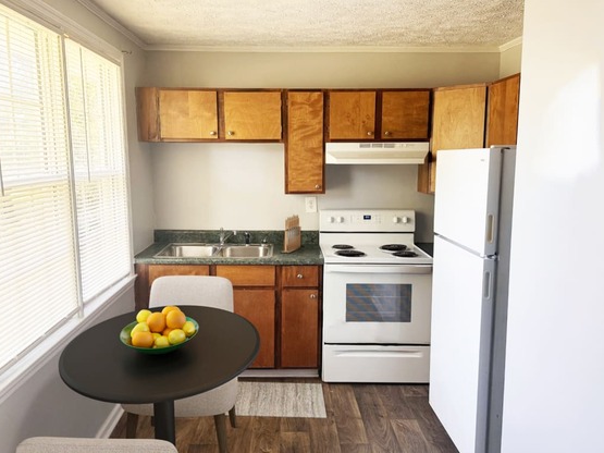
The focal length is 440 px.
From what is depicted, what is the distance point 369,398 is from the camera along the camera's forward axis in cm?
295

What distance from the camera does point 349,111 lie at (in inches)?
126

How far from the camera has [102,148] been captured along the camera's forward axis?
8.53 ft

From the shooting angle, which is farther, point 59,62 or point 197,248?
point 197,248

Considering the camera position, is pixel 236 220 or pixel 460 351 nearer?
pixel 460 351

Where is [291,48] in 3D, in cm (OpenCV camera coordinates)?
(-9, -139, 342)

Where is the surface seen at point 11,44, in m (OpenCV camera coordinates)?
(-1.15, -0.72, 1.70)

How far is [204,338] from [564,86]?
5.09 ft

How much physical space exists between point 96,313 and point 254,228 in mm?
1523

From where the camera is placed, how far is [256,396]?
296 cm

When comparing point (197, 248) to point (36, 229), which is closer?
point (36, 229)

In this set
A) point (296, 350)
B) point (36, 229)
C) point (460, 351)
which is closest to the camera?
point (36, 229)

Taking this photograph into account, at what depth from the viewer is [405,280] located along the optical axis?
3.03m

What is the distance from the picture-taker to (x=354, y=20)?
274 centimetres

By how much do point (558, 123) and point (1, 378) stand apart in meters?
2.14

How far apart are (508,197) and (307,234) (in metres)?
1.89

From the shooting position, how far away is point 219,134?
3.22 metres

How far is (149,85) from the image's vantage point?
11.3ft

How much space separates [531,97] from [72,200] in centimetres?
207

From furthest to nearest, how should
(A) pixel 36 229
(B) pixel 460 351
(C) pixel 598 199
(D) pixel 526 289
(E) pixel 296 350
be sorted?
(E) pixel 296 350
(B) pixel 460 351
(A) pixel 36 229
(D) pixel 526 289
(C) pixel 598 199

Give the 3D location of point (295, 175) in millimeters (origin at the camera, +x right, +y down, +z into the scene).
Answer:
(-50, -380, 3279)

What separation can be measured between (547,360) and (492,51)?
2.86 meters

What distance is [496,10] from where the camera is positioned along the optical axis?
101 inches
